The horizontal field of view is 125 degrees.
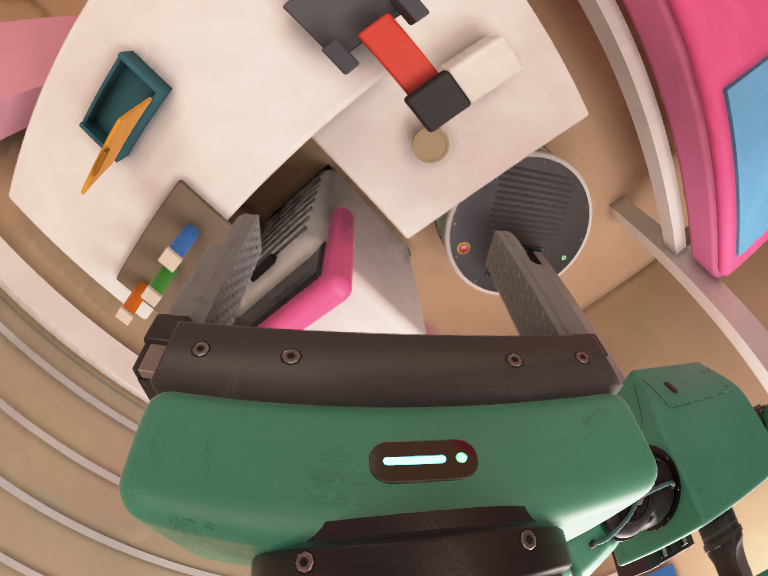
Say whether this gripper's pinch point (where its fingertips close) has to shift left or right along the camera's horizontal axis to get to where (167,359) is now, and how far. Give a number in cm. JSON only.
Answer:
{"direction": "left", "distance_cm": 4.4}

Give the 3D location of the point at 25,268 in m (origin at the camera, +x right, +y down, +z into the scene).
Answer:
(-0.714, -0.039, 0.439)

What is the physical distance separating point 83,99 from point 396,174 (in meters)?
0.63

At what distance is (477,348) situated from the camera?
0.08m

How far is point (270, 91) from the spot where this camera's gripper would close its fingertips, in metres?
0.38

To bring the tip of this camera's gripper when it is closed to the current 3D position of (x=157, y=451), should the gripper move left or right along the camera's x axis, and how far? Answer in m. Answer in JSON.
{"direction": "left", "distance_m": 0.037}

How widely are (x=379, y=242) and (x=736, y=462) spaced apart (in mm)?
1114

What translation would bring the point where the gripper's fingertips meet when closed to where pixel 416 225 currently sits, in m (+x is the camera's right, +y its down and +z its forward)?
(0.078, -0.122, 0.641)

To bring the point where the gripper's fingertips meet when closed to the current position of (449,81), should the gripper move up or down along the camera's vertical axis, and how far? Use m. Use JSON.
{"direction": "up", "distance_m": 0.196}

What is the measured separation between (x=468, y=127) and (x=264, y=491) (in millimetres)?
746

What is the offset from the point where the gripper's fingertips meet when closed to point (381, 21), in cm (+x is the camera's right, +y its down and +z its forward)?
(0.0, -25.7, 13.3)

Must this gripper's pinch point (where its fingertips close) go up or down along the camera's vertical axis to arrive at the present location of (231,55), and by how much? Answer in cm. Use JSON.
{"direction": "up", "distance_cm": 28.8}

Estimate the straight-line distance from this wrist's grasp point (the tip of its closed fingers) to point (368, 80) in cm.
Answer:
35.3

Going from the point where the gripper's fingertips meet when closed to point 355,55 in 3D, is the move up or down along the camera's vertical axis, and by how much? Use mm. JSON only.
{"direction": "up", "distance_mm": 279}

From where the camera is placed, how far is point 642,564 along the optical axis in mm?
365

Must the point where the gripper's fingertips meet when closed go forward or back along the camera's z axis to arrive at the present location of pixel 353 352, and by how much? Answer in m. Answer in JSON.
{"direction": "back", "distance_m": 0.089}

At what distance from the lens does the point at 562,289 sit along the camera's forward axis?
99.8 centimetres

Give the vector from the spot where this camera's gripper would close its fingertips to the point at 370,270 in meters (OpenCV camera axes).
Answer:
(-0.034, -0.025, 0.795)

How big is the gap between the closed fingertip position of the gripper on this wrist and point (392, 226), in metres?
1.27

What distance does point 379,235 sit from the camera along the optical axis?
120.9 cm
